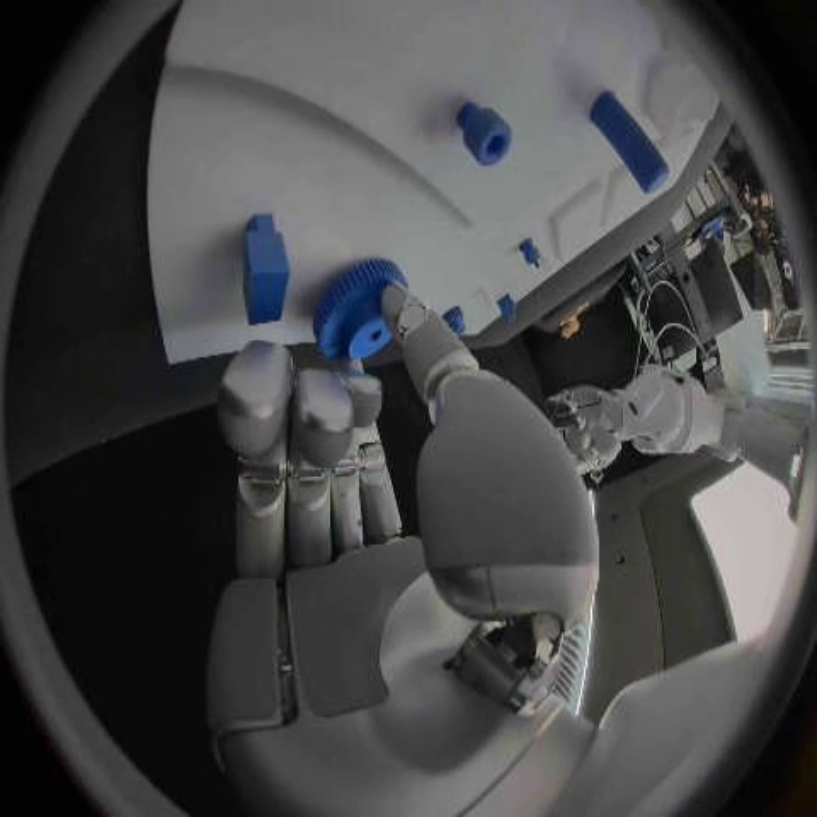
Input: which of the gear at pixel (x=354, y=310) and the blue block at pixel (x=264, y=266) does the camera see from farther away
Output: The gear.
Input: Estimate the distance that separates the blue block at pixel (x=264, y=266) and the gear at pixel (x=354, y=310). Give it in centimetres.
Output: 7.4 centimetres.
